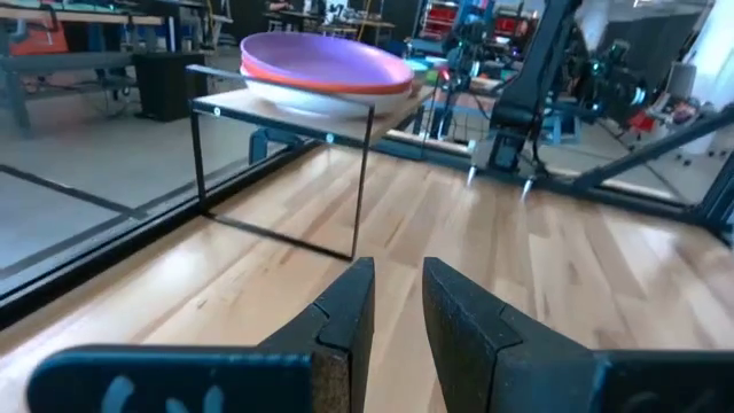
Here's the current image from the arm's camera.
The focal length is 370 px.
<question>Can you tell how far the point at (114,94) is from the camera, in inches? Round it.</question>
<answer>I'd say 144 inches.</answer>
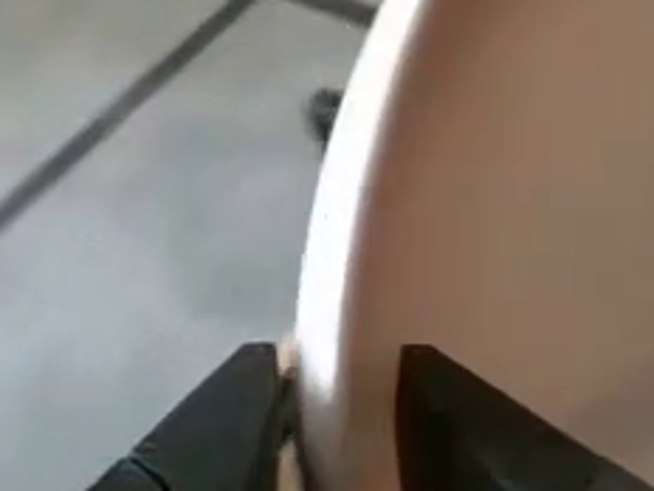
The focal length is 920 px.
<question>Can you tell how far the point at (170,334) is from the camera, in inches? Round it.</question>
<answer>I'd say 65 inches.</answer>
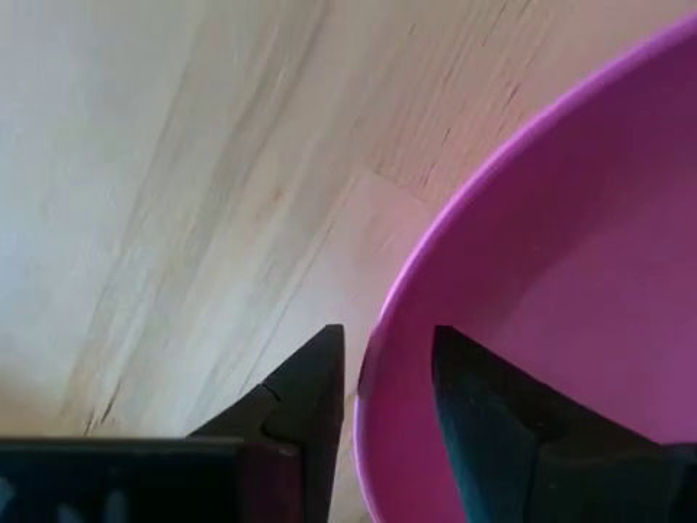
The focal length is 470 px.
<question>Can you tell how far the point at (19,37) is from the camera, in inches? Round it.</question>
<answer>I'd say 4 inches.</answer>
